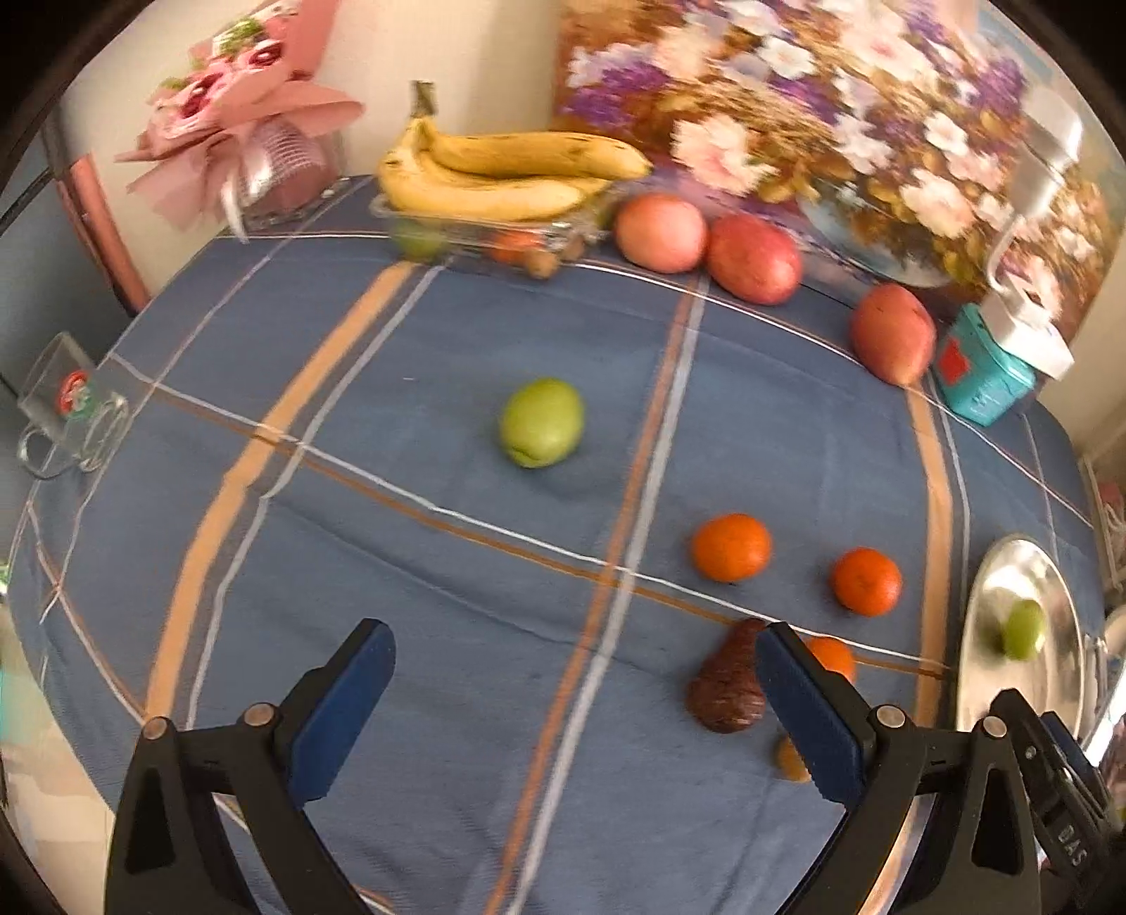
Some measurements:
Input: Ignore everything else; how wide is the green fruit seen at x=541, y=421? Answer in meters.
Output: Approximately 0.042 meters
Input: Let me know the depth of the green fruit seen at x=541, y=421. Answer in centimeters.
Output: Approximately 20.5 centimeters
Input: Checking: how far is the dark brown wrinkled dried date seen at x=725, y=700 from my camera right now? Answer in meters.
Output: Approximately 0.160 meters
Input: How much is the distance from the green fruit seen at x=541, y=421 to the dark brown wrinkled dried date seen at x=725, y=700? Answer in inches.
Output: Approximately 6.0 inches
